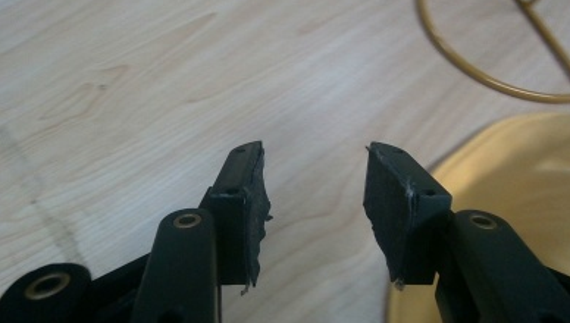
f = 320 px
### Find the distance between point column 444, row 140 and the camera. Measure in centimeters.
~19.3 cm

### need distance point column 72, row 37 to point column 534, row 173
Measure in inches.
~12.0 in

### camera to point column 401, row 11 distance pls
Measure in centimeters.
~23.3 cm

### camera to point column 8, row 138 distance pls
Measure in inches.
~7.6 in

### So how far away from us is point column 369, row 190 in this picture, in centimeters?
~10.3 cm

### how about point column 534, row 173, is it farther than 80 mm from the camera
Yep

